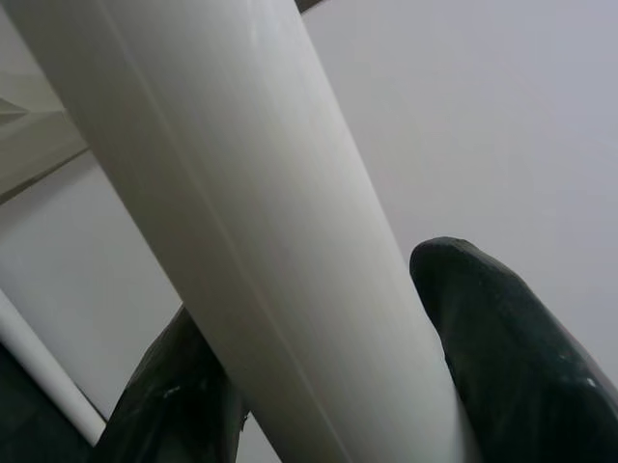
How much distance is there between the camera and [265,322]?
0.061 m

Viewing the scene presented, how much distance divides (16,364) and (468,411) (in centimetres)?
62.5

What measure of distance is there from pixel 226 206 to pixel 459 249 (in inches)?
1.91

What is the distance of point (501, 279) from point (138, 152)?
63 millimetres

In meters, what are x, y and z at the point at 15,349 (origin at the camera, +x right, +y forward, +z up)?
(-0.385, 0.515, -0.162)

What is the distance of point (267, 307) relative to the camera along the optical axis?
0.061m

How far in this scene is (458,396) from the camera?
0.216ft

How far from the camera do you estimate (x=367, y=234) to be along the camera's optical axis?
0.202ft

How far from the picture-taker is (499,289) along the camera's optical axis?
6.6cm

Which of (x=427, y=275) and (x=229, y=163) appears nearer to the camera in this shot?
(x=229, y=163)

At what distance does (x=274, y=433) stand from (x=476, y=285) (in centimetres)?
4.3

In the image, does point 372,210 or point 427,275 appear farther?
point 427,275

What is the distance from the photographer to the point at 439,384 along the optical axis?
0.207 ft

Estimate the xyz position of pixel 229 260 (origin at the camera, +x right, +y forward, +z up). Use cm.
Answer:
(-1.2, 6.1, -0.5)

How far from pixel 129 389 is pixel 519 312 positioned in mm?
63

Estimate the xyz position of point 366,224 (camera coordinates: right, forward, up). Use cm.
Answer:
(0.9, 6.2, 0.0)

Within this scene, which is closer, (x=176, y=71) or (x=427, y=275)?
(x=176, y=71)

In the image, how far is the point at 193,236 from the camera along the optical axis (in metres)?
0.061

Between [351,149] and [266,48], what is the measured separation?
2.1 centimetres

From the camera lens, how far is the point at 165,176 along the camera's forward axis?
0.058 metres

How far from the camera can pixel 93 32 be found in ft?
0.168
